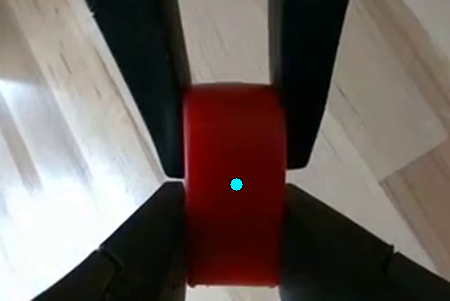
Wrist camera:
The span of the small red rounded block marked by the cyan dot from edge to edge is 17 mm.
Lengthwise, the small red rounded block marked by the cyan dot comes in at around 36 mm.
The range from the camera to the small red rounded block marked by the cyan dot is 89 mm.
